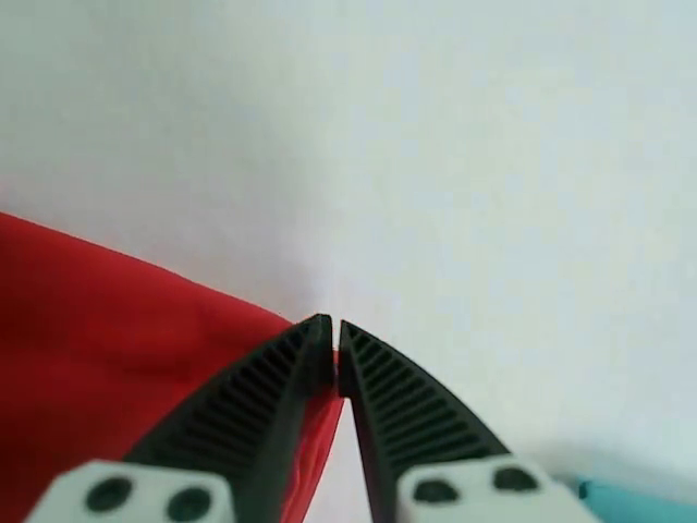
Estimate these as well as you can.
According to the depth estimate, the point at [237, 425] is 91 mm from the camera.
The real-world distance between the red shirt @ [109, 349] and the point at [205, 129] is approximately 74 mm.
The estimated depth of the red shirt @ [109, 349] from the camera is 150 mm.
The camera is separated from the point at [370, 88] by 158 mm.
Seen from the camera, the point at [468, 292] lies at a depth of 168 mm.
